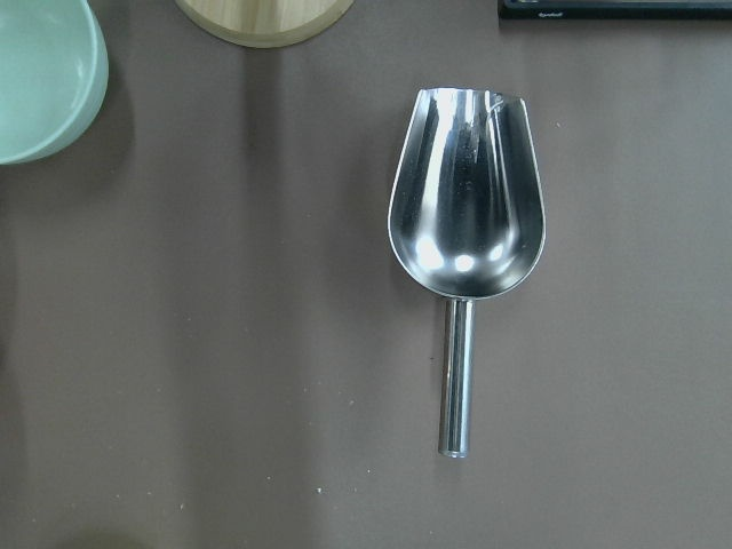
Prompt: camera to the metal scoop located at column 468, row 217 distance pls
In inches, please. Digits only.
Response: 13.6

Prompt: At what distance from the camera does pixel column 517, row 150 appear in inches? Digits only.
Response: 13.3

Prompt: Would you say pixel column 121, row 342 lies more than 6 inches from where the camera is? Return a boolean.
Response: true

Prompt: Checking: how far is pixel column 100, row 133 from my camera right now in inches? Digits only.
Response: 14.4

Prompt: Depth estimate for pixel column 438, row 261, please. In inches, please. Digits only.
Response: 13.6

Prompt: i need the depth for pixel column 358, row 390
In inches, please. Digits only.
Response: 14.5

Prompt: Say how far the metal scoop located at column 468, row 217 is from pixel column 413, row 101. In inches, please. Digits only.
Response: 3.6

